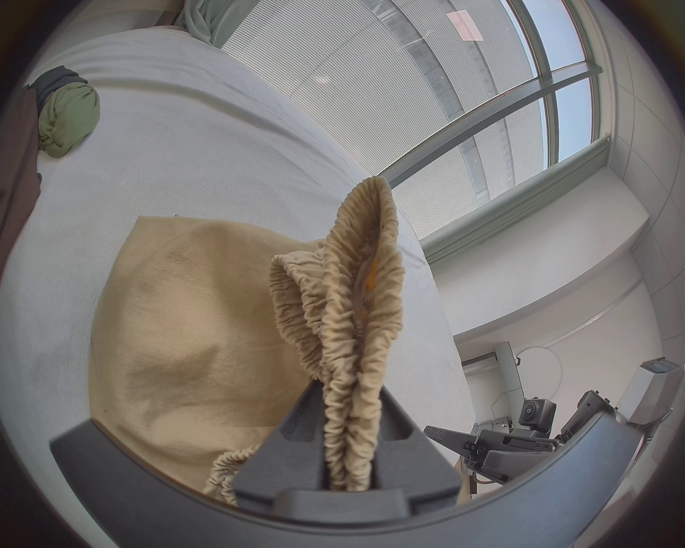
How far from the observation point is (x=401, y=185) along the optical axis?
4.026 ft

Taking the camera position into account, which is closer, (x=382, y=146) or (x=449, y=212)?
(x=382, y=146)

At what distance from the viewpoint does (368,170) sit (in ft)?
3.961

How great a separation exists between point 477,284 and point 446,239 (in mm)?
535

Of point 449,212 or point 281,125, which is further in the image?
point 449,212

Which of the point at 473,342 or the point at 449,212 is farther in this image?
the point at 473,342

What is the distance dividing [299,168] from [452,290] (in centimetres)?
179.4

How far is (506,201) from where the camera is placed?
118.8cm

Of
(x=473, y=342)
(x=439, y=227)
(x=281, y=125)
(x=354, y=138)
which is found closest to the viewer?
(x=281, y=125)

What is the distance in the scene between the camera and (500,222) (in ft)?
4.414

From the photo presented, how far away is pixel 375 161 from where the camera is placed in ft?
3.790

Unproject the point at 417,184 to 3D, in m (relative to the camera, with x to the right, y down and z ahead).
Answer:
(0.553, -0.656, 1.224)

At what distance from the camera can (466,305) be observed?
5.075 ft

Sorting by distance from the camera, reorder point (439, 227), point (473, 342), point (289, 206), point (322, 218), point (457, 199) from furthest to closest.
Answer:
1. point (473, 342)
2. point (439, 227)
3. point (457, 199)
4. point (322, 218)
5. point (289, 206)

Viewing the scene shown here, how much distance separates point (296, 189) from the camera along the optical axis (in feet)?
1.098

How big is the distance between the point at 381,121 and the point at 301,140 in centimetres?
79.0

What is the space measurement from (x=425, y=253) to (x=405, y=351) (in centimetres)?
149.1

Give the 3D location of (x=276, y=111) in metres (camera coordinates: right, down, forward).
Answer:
(-0.209, -0.515, 0.446)

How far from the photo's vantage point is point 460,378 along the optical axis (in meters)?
0.657

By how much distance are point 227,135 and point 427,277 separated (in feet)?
3.240

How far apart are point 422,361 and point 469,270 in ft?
5.186

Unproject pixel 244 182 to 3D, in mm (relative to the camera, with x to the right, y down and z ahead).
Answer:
(-146, -137, 240)

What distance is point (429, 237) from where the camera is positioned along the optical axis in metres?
1.588
